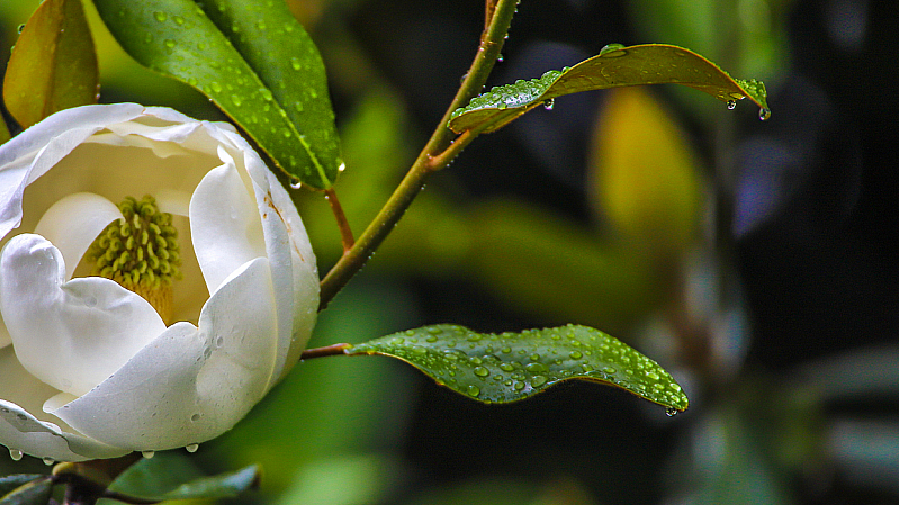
In camera coordinates, the magnolia blossom has a depth of 41.0 centimeters.
Along the camera's viewing axis, the yellow-green leaf at (607,77) is 41.9 centimeters out.
The camera's distance to the white petal at (189,372) comes out to 39.8 centimeters.
In camera coordinates, the elongated narrow leaf at (526,361) has a depth of 44.0 centimeters.
Relative to the camera, the green carpel cone sits at a depth of 44.9 centimeters.
Along the camera's viewing axis, the point at (79,364) is 41.6 centimeters out.
The distance of the white petal at (189,372) from the green carpel cone at (140,252) is about 6.6 centimeters.
distance from the yellow-green leaf at (607,77) to the elongated narrow leaf at (526,361) is roughly 8.8 centimeters
